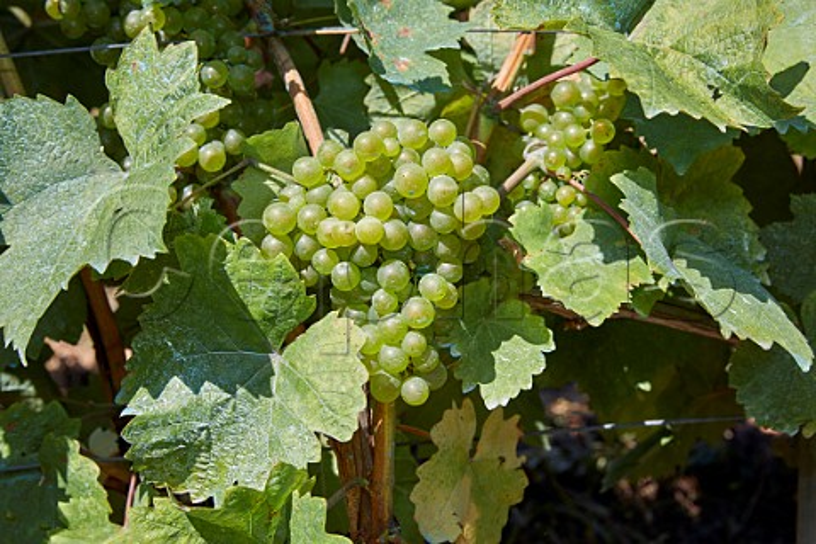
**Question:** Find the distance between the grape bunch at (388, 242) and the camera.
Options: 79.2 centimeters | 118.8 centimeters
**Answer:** 79.2 centimeters

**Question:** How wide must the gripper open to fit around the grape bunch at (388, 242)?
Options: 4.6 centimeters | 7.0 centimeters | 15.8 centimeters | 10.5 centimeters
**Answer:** 10.5 centimeters

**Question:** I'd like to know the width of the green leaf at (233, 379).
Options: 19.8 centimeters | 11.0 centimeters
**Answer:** 11.0 centimeters

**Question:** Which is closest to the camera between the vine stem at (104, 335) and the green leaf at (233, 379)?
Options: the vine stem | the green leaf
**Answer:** the green leaf

